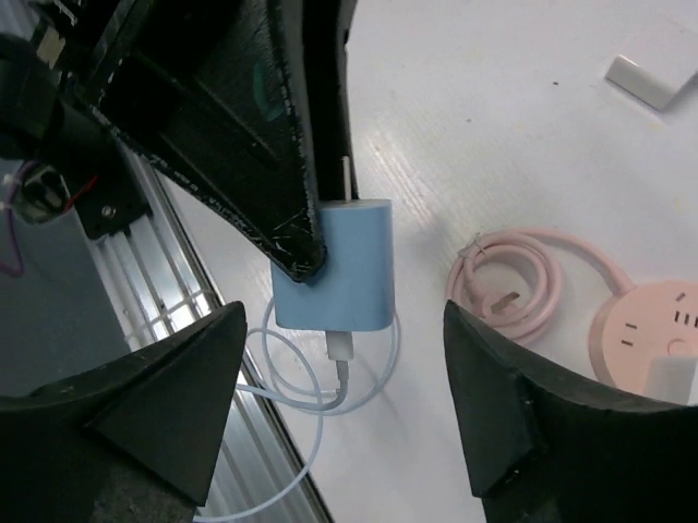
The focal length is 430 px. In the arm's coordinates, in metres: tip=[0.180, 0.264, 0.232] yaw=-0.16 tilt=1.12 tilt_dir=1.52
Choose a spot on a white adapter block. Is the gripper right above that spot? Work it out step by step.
White adapter block: at (656, 65)
Where the gripper would land: (342, 312)
Gap right in the image ≈ 0.206 m
Gap up in the image ≈ 0.216 m
Image right, in the arm's axes = (cos(yaw), sin(yaw)) = (cos(-0.16), sin(-0.16)) = (0.987, -0.159)
Image up, in the arm's axes = (-sin(yaw), cos(yaw)) = (0.159, 0.987)
Move = gap right × image right + gap up × image up = 0.206 × (0.987, -0.159) + 0.216 × (0.159, 0.987) = (0.238, 0.180) m
Target = tip + move = (0.180, 0.264) + (0.238, 0.180) = (0.418, 0.444) m
Length of the move = √(0.238² + 0.180²) = 0.298 m
Lined up (within 0.02 m)? 0.298 ≥ 0.02, so no
